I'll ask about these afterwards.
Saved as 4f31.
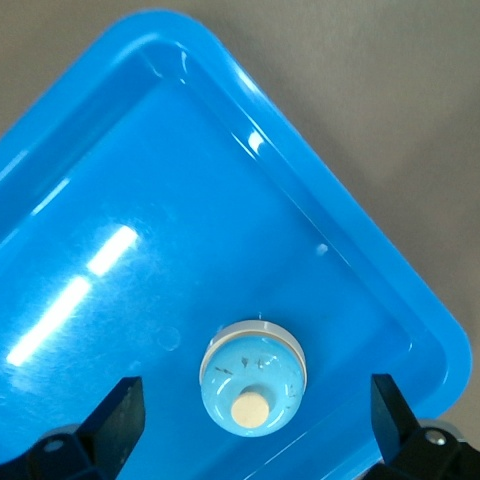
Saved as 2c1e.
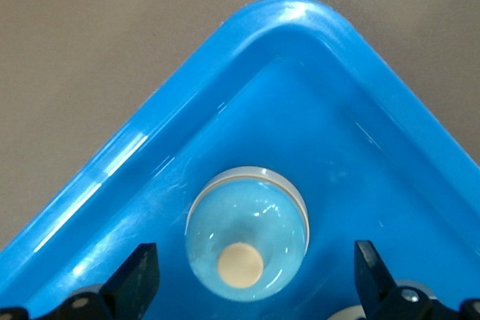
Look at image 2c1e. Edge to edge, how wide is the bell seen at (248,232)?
61 mm
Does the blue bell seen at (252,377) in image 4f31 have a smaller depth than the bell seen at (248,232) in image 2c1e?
no
